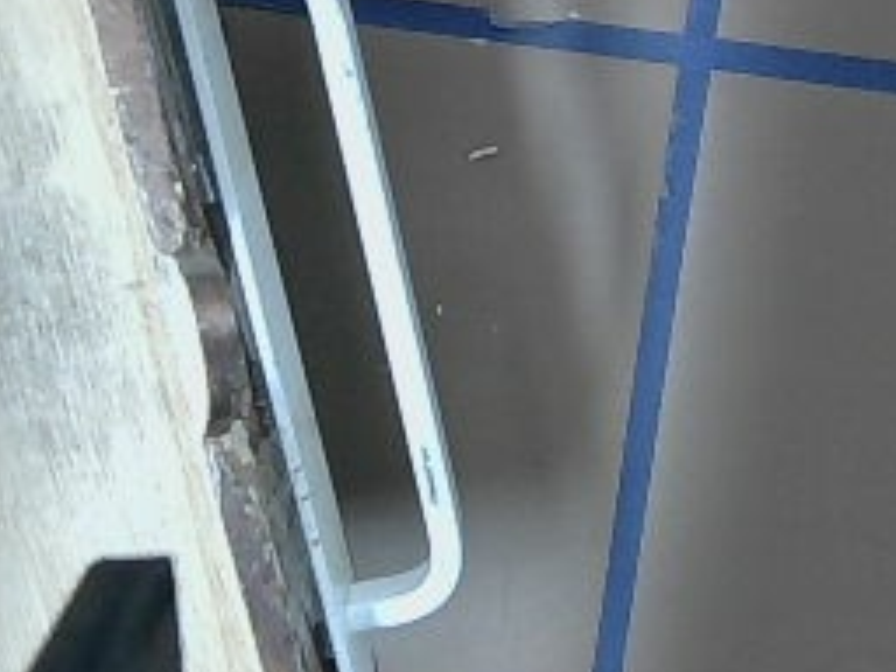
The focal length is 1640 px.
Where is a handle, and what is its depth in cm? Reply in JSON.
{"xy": [404, 596], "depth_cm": 37.8}
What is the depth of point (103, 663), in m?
0.12
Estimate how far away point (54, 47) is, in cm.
38.4
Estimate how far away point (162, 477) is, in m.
0.41
